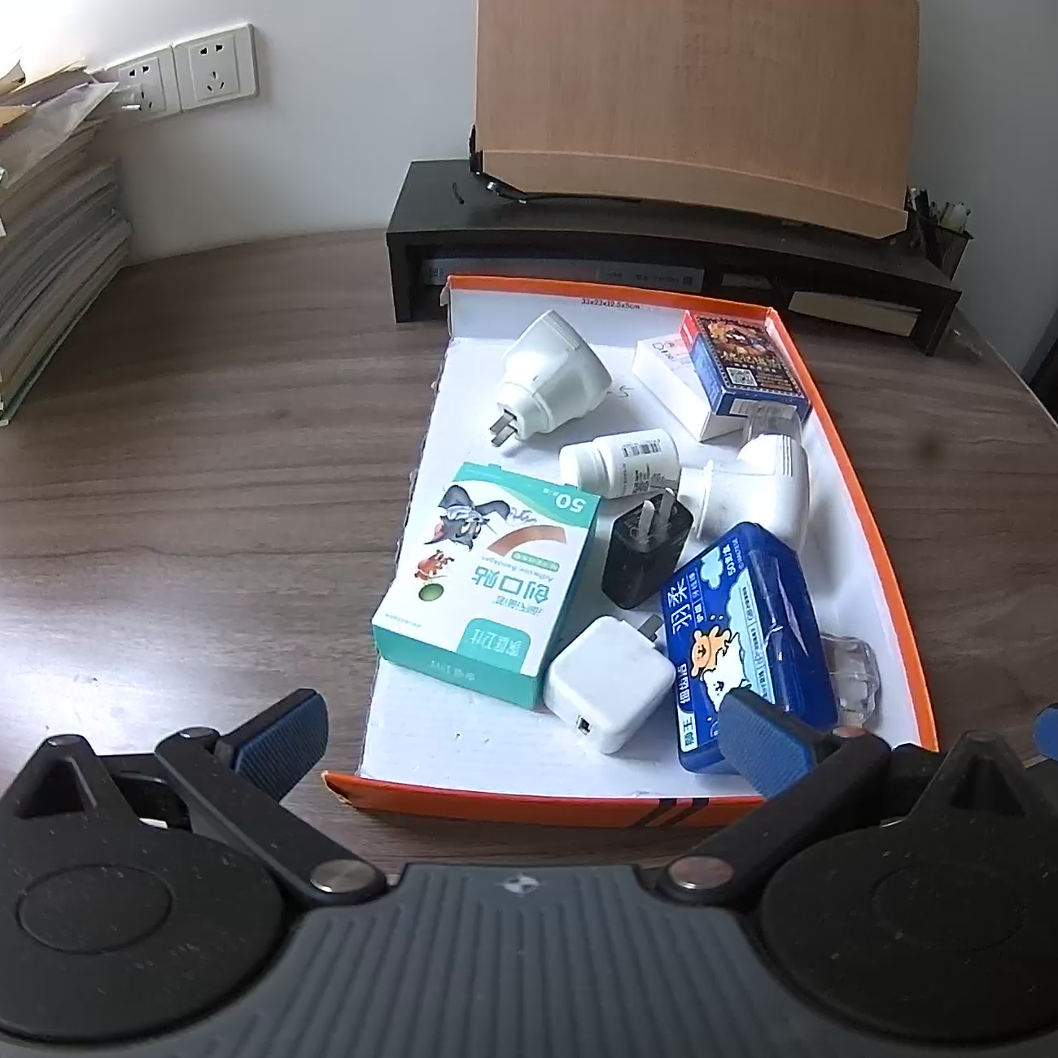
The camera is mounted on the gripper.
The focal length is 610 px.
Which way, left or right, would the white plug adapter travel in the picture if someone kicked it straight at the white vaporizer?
right

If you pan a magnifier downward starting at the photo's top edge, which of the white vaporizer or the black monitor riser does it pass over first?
the black monitor riser

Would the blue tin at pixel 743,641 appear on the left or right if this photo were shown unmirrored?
right

